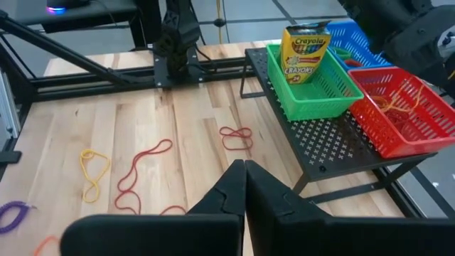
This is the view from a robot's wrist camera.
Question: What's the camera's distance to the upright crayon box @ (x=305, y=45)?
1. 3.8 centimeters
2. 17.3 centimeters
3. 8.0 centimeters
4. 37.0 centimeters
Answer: 4.

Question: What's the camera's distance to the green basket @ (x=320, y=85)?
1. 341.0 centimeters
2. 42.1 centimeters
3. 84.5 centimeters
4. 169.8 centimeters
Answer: 2.

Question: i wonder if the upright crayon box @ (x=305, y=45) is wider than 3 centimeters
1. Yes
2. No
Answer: 1.

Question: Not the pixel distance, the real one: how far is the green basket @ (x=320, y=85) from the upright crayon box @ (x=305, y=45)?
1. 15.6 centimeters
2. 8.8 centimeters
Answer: 2.

